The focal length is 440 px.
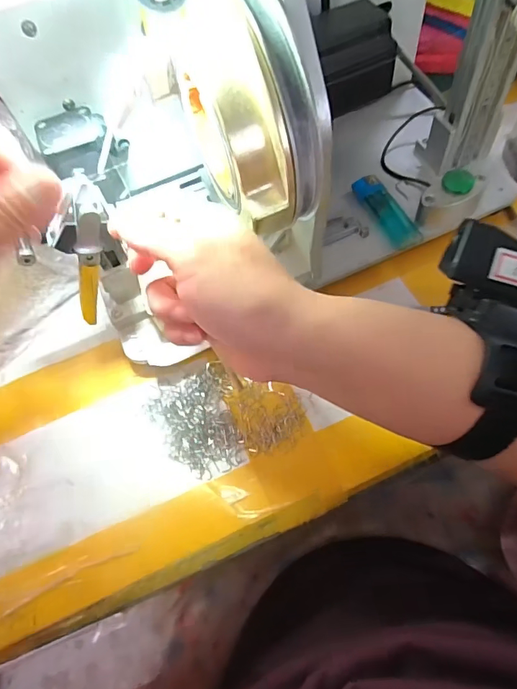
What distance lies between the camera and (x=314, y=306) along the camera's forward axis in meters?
0.195

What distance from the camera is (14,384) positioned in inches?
13.84

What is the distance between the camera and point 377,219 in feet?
1.199

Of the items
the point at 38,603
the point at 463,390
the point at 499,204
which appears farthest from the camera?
the point at 499,204

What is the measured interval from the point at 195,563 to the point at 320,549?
0.183 metres

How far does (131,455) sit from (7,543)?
97 mm

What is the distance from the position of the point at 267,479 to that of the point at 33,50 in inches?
12.94

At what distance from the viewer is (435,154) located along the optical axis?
39.0 cm

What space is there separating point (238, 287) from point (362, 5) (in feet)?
0.948

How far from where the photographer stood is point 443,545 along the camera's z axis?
40.5 cm

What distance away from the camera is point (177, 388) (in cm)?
33.2

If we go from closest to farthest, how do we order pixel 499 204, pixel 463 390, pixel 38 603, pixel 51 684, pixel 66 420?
pixel 463 390, pixel 38 603, pixel 66 420, pixel 499 204, pixel 51 684

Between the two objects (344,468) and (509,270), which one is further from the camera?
(344,468)

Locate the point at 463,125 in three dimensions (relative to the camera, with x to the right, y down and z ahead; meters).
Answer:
(0.165, -0.175, 0.358)

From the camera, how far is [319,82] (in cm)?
21.2

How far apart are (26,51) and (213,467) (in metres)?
0.307

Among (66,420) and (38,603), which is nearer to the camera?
(38,603)

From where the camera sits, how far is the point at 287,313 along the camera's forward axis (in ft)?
0.624

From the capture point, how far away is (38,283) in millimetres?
351

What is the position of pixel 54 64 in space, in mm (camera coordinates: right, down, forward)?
(-141, -194, 321)

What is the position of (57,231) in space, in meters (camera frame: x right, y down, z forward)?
(-0.111, -0.062, 0.251)

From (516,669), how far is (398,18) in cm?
48.1

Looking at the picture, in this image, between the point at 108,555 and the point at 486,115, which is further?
the point at 486,115
